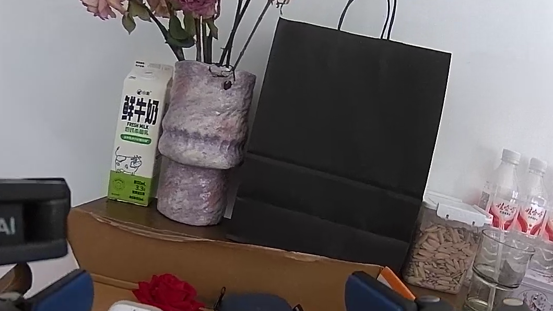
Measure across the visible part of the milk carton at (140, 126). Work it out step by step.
Physical span ≈ 23.1 cm
Opposite edges: (129, 202), (150, 63)
Apparent span = √((150 - 129)² + (202 - 63)²) = 141 px
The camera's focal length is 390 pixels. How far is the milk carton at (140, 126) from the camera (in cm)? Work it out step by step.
Distance from the camera = focal length · physical span / apparent span = 390 · 23.1 / 141 = 63.9 cm
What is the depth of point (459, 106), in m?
0.53
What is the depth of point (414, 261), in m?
0.49
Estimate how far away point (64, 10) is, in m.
0.74
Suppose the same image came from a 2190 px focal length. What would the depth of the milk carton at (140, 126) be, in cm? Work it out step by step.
Distance from the camera = focal length · physical span / apparent span = 2190 · 23.1 / 141 = 358.8 cm
